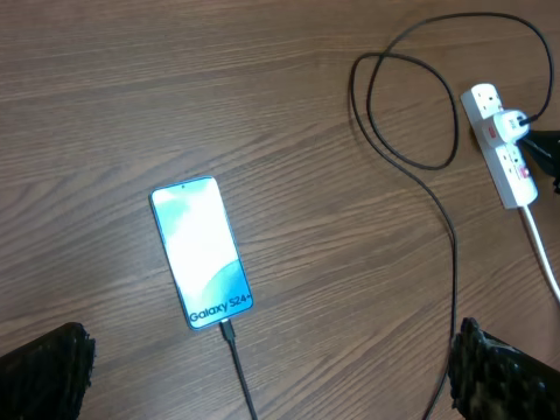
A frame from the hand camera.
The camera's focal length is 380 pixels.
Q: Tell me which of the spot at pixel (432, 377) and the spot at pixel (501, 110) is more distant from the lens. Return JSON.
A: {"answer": "spot at pixel (501, 110)"}
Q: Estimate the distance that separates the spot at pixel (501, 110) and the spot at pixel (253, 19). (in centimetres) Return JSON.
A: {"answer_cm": 42.1}
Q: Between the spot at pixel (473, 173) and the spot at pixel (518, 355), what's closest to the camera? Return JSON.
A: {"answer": "spot at pixel (518, 355)"}
